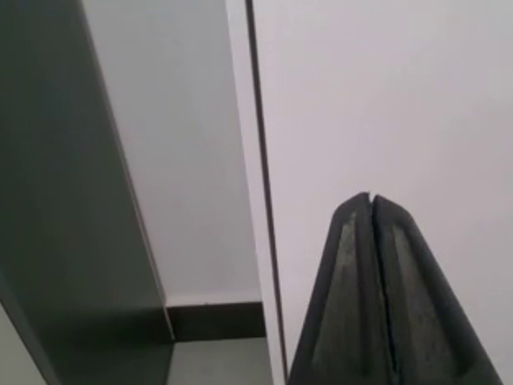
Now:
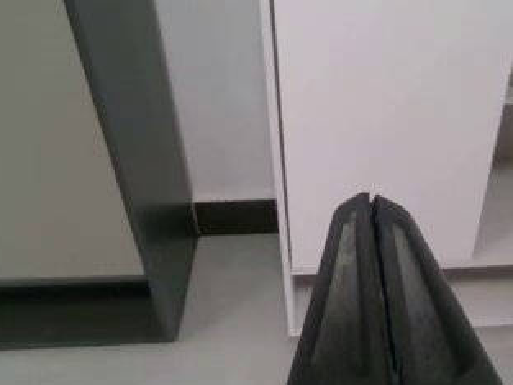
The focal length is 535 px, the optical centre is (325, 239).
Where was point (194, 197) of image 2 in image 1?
[166, 301]
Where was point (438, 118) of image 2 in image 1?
[512, 269]
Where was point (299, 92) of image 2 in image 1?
[305, 234]
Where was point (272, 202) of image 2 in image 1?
[266, 304]
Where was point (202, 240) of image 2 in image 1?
[179, 347]
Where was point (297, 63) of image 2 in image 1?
[303, 197]
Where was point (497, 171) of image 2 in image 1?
out of view
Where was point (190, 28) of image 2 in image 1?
[153, 102]
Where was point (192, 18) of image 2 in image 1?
[155, 90]
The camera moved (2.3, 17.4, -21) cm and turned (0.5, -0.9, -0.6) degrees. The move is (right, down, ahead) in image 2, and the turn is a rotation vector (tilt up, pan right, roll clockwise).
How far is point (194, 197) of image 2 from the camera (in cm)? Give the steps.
Same point in image 1: (166, 301)
Lens distortion: small
Without the rotation = (166, 301) rotated by (-0.5, 0.9, 0.6) degrees = (174, 304)
Parallax in y = 304 − 197 = 107 px
Pixels from centre = 304 − 239 = 65 px
Depth = (focal length × move down − pixels from centre × move ahead) / parallax = (535 × 17.4 − 65 × (-21)) / 107 = (9309 − (-1365)) / 107 = 10674 / 107 = 99.8 cm
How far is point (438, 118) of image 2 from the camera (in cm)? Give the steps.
Same point in image 1: (512, 269)
Lens distortion: small
Without the rotation = (512, 269) rotated by (-0.5, 0.9, 0.6) degrees = (521, 276)
Parallax in y = 276 − 118 = 158 px
Pixels from centre = 276 − 239 = 37 px
Depth = (focal length × move down − pixels from centre × move ahead) / parallax = (535 × 17.4 − 37 × (-21)) / 158 = (9309 − (-777)) / 158 = 10086 / 158 = 63.8 cm
